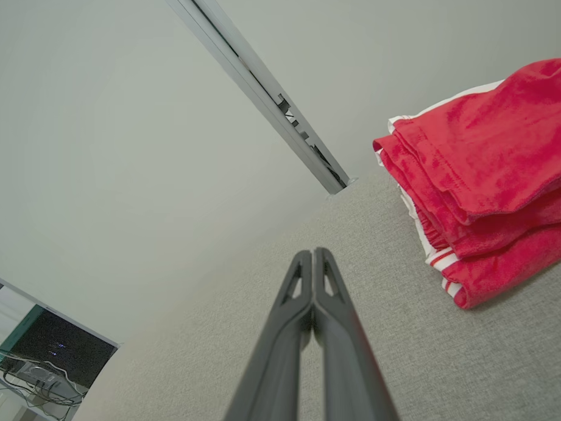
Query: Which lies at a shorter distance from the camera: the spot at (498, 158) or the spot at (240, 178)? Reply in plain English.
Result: The spot at (498, 158) sits closer.
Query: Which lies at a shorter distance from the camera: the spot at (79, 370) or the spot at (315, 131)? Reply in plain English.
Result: The spot at (315, 131) sits closer.
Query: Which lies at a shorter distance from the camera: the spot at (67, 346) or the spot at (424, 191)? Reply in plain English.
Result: The spot at (424, 191) sits closer.
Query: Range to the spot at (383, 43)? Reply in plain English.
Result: 61.7 cm or so.
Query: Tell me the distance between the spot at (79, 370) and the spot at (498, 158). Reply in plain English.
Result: Best guess: 188.1 cm.
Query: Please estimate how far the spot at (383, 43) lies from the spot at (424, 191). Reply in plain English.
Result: They're about 53.5 cm apart.
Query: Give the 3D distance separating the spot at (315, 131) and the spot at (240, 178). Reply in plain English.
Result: It comes to 22.3 cm.
